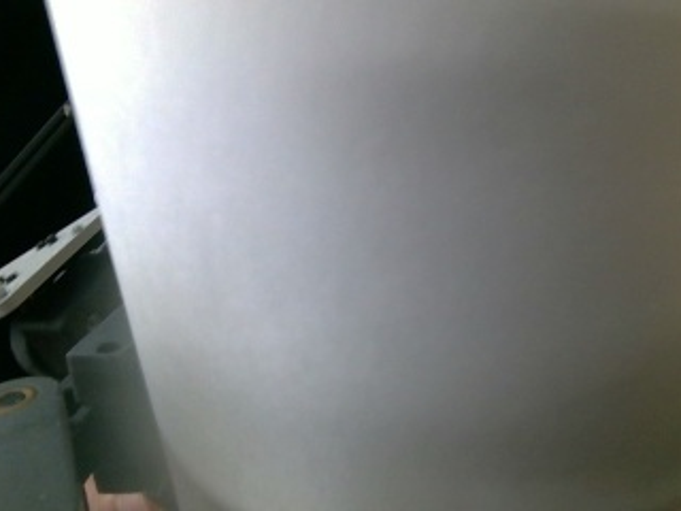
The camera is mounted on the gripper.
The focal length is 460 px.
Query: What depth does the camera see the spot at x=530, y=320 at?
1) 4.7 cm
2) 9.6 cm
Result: 1
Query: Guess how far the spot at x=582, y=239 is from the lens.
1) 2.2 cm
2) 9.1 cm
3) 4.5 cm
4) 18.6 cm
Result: 3
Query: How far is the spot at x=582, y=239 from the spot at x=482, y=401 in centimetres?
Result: 2.0 cm.
